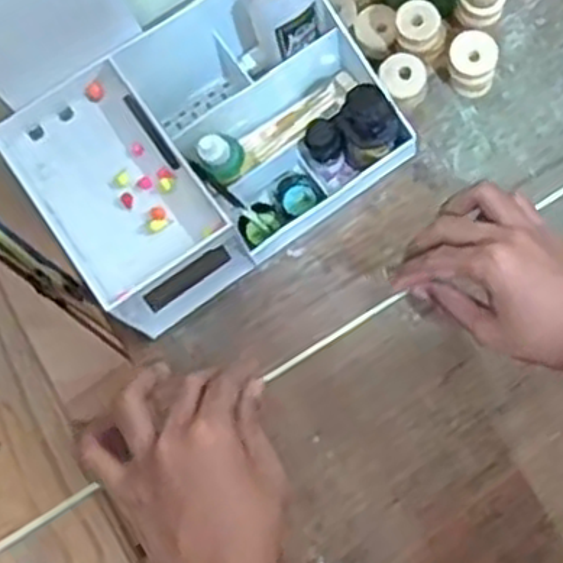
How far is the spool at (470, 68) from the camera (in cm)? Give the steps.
Opposite edges: (473, 29), (473, 98)
Actual size ≈ 4.9 cm
Size in the image = 98 − 29 = 69 px
Focal length ≈ 910 px
Depth = focal length × actual size ÷ size in the image = 910 × 4.9 ÷ 69 = 64.6 cm
